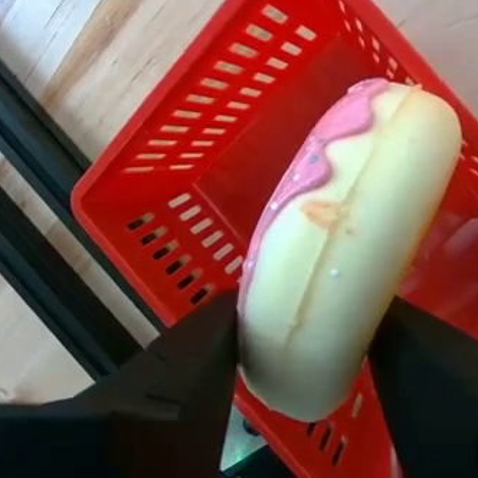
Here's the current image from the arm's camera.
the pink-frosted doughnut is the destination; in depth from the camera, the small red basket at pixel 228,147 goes closer
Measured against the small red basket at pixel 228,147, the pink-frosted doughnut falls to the right in the image.
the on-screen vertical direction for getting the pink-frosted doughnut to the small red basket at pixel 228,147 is up
